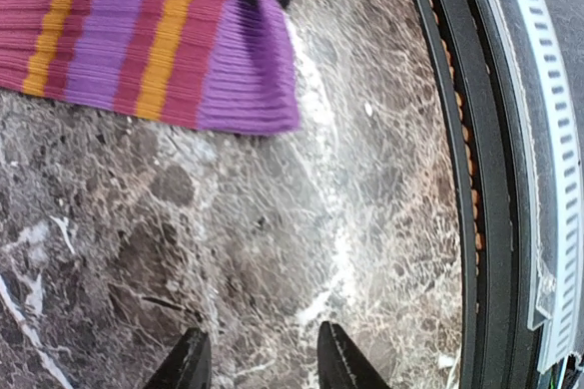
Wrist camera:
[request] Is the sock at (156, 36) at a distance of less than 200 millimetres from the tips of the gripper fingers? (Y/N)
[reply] Y
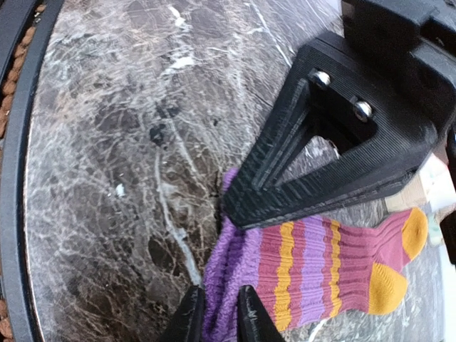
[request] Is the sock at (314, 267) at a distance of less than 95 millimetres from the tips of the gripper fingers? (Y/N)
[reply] Y
